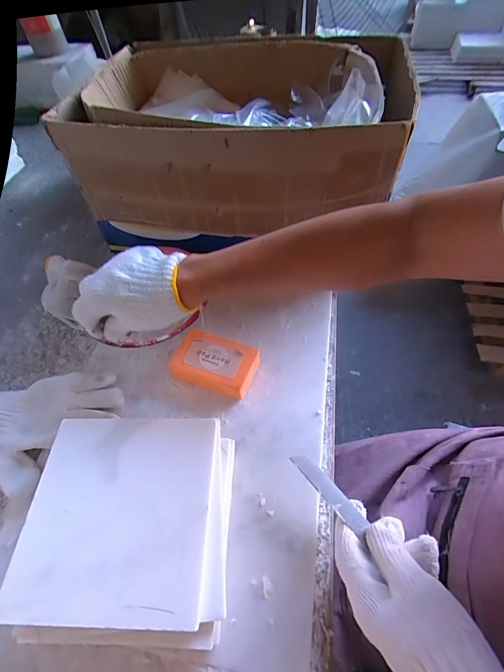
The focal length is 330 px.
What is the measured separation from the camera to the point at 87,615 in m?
0.23

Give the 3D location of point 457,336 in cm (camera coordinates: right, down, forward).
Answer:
(74.4, 0.1, 118.8)

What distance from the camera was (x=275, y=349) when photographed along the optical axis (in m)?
0.42

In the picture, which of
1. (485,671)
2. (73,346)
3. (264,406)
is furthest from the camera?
(73,346)

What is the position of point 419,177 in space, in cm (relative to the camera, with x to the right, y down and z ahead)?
(56.7, -53.9, 111.5)

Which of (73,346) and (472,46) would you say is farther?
(472,46)

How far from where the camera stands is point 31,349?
458mm

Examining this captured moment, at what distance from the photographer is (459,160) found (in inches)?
41.95

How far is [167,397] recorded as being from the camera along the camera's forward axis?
39.4cm

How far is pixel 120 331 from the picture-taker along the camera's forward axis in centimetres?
35.1

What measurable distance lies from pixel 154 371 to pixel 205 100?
0.42 meters

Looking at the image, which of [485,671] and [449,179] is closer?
[485,671]

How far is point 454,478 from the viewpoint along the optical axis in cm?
34.4

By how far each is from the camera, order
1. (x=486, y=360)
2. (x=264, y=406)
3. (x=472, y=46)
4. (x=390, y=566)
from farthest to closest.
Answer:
(x=472, y=46) > (x=486, y=360) > (x=264, y=406) > (x=390, y=566)

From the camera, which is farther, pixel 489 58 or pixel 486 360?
pixel 489 58

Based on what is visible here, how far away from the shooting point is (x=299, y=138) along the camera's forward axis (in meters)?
0.34

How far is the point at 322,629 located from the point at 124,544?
7.17 inches

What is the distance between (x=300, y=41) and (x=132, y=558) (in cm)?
64.7

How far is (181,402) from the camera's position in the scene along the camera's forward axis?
0.39 m

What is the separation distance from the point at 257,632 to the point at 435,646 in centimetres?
13.8

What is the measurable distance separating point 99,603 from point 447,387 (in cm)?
119.9

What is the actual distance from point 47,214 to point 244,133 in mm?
499

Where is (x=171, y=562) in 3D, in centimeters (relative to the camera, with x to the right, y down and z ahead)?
(-6.2, 17.3, 25.2)
